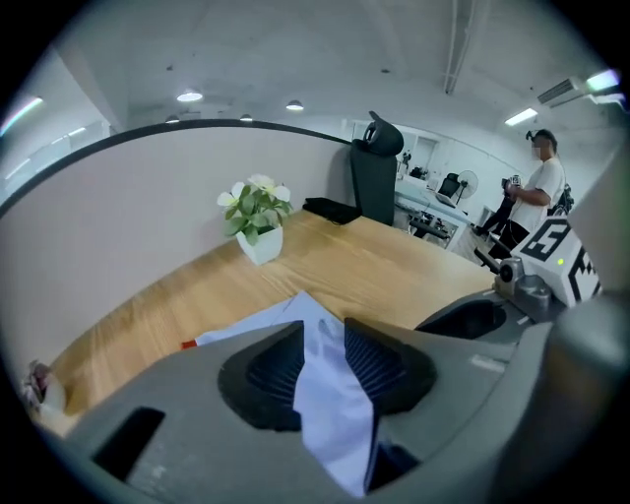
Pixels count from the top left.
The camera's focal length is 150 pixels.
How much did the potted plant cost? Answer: I can't tell the plant's cost from the photo.
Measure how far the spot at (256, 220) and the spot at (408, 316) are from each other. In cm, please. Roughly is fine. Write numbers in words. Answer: twenty-seven centimetres
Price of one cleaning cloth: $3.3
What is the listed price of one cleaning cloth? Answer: One cleaning cloth is listed at $3.3.
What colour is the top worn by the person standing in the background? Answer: The person's top is white.
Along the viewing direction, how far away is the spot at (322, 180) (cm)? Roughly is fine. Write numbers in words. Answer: fifty-two centimetres
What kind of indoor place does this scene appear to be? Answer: It looks like an office or lab-like workspace.
